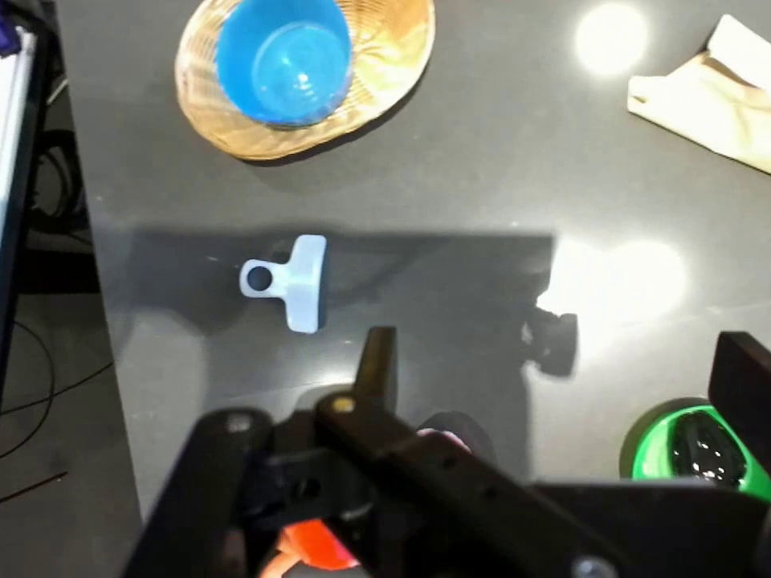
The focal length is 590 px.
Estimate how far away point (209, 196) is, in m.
0.559
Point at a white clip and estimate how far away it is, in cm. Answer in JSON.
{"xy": [299, 282], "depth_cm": 52.8}
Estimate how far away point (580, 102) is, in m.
0.518
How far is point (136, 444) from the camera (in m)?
0.571
